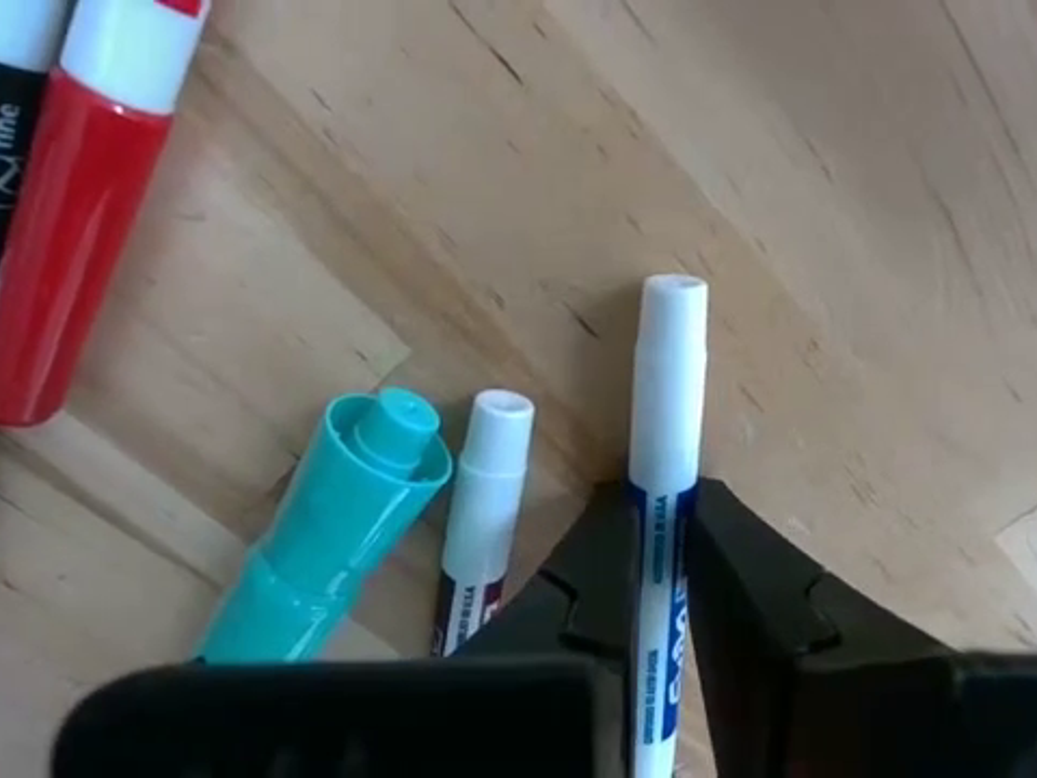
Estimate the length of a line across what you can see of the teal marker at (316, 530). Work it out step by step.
Physical span ~ 1.5 cm
Opposite edges: (279, 510), (376, 563)
Apparent span = sqrt((376 - 279)**2 + (563 - 510)**2) = 111 px
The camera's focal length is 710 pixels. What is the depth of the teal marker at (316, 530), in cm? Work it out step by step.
Depth = focal length * physical span / apparent span = 710 * 1.5 / 111 = 9.6 cm
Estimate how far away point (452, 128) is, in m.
0.08
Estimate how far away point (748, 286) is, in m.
0.09
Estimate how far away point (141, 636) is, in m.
0.11
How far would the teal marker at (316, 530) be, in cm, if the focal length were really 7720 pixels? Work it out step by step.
Depth = focal length * physical span / apparent span = 7720 * 1.5 / 111 = 104.3 cm
